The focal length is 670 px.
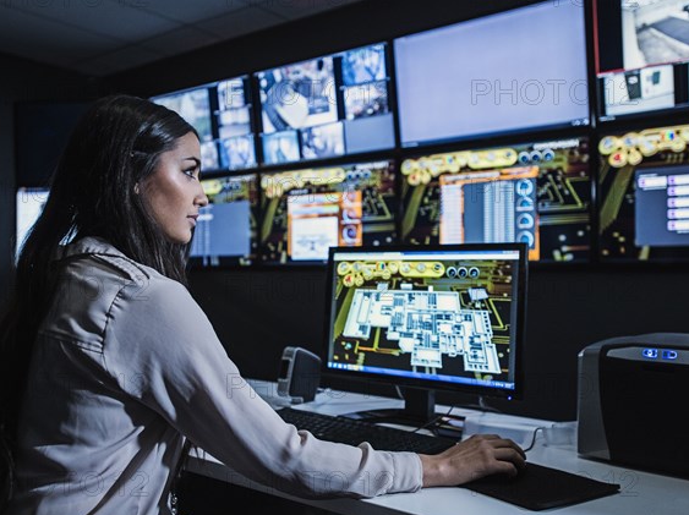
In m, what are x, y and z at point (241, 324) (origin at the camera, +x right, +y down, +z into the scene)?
(-0.54, 0.35, 3.49)

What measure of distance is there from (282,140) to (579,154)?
56.0 inches

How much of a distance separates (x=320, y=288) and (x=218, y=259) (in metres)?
0.67

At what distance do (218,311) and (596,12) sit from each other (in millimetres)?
2329

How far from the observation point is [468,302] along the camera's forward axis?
1.62 m

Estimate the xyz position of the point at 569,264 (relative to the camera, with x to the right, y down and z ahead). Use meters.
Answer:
(0.80, 0.03, 2.38)

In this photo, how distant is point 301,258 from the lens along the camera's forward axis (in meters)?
3.13

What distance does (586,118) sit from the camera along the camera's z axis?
7.64ft

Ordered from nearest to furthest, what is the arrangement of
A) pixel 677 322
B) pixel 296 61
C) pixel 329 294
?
pixel 329 294, pixel 677 322, pixel 296 61

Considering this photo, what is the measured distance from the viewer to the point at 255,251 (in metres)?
3.33

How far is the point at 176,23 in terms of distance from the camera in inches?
136

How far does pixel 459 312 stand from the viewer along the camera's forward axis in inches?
64.3

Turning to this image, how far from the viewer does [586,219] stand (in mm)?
2331

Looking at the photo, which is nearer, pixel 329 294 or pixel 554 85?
pixel 329 294

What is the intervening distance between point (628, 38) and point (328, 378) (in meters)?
1.72

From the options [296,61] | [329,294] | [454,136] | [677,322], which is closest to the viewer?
[329,294]

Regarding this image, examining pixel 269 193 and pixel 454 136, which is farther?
pixel 269 193

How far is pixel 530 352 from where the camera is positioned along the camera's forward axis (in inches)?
102

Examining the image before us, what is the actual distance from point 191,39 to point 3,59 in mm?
1152

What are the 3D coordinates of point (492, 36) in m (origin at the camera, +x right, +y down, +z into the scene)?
(0.56, -0.84, 2.53)

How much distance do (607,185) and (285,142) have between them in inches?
59.7

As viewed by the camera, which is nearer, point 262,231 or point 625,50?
point 625,50

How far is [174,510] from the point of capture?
50.0 inches
